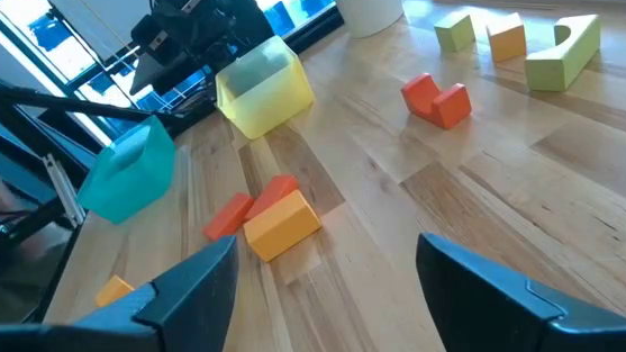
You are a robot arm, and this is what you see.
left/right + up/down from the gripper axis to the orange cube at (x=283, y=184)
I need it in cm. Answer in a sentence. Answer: In the end effector's frame, pointing the fingers straight at the orange cube at (x=283, y=184) calls for a shift of 2.4 centimetres left and 7.5 centimetres down.
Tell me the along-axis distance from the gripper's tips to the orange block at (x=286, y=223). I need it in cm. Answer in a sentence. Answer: Counting only the direction the gripper points, the orange block at (x=286, y=223) is ahead of the jaw tips by 18.6 centimetres.
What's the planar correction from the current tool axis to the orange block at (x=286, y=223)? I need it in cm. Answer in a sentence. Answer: The alignment correction needed for the orange block at (x=286, y=223) in the end effector's frame is 2.0 centimetres left and 8.3 centimetres down.
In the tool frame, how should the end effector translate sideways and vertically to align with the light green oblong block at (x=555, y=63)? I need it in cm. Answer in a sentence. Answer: To center the light green oblong block at (x=555, y=63) on the tool axis, the gripper moves 19.0 centimetres right and 4.7 centimetres up.
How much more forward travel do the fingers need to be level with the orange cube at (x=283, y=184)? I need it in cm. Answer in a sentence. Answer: In the pointing direction, the distance still to close between the jaws and the orange cube at (x=283, y=184) is 25.7 centimetres.
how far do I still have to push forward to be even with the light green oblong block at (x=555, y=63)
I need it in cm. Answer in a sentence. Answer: The forward offset of the light green oblong block at (x=555, y=63) from the gripper's fingertips along the gripper's axis is 20.1 centimetres.
